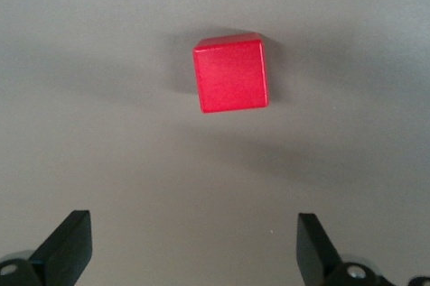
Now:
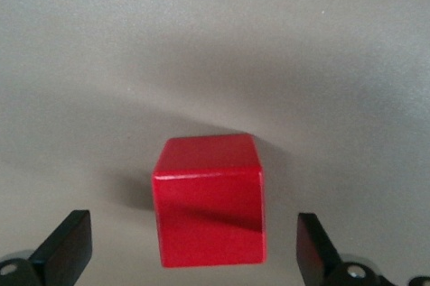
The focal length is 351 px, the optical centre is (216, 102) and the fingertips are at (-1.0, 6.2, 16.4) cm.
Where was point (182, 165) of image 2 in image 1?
[211, 44]
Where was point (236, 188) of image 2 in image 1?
[245, 53]
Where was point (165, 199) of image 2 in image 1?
[202, 64]
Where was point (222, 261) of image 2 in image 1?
[240, 105]
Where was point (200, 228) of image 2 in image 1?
[224, 82]
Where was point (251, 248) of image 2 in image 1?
[257, 95]
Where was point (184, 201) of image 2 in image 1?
[214, 64]
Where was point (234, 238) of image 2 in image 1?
[246, 88]
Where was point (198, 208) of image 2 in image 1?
[222, 68]
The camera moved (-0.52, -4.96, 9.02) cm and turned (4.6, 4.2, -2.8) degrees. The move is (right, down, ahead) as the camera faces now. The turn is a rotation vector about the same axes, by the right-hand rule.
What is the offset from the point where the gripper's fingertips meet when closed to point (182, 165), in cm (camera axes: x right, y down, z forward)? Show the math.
Same point in image 1: (211, 44)
Lens distortion: small
Without the rotation = (211, 44) rotated by (-4.6, -4.2, 2.8) degrees = (188, 72)
Shift in y = 72 − 165 = -93 px
Pixels from centre = 72 − 102 = -30 px
Depth = (focal length × move down − pixels from centre × move ahead) ÷ shift = (351 × (-4.96) − (-30) × 9.02) ÷ (-93) = (-1740.96 − (-270.6)) ÷ (-93) = -1470.36 ÷ (-93) = 15.8 cm
Right of the camera = (x − centre x) × depth ÷ focal length = (182 − 216) × 15.8 ÷ 351 = -1.5 cm
Down from the camera = (y − centre y) × depth ÷ focal length = (165 − 102) × 15.8 ÷ 351 = 2.8 cm
Offset = (right, down, depth) − fingertips = (-1.5, 2.8, 15.8) − (-1.0, 6.2, 16.4) = (-0.5, -3.4, -0.6) cm
Would the fingertips close on that exact spot? no
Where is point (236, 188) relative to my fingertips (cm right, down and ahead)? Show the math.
Same point in image 1: (245, 53)
Lens distortion: small
Without the rotation = (245, 53) rotated by (-4.6, -4.2, 2.8) degrees = (221, 82)
Shift in y = 82 − 188 = -106 px
Pixels from centre = 82 − 102 = -20 px
Depth = (focal length × move down − pixels from centre × move ahead) ÷ shift = (351 × (-4.96) − (-20) × 9.02) ÷ (-106) = (-1740.96 − (-180.4)) ÷ (-106) = -1560.56 ÷ (-106) = 14.7 cm
Right of the camera = (x − centre x) × depth ÷ focal length = (236 − 216) × 14.7 ÷ 351 = 0.8 cm
Down from the camera = (y − centre y) × depth ÷ focal length = (188 − 102) × 14.7 ÷ 351 = 3.6 cm
Offset = (right, down, depth) − fingertips = (0.8, 3.6, 14.7) − (-1.0, 6.2, 16.4) = (1.8, -2.6, -1.7) cm
Would the fingertips close on that exact spot? no
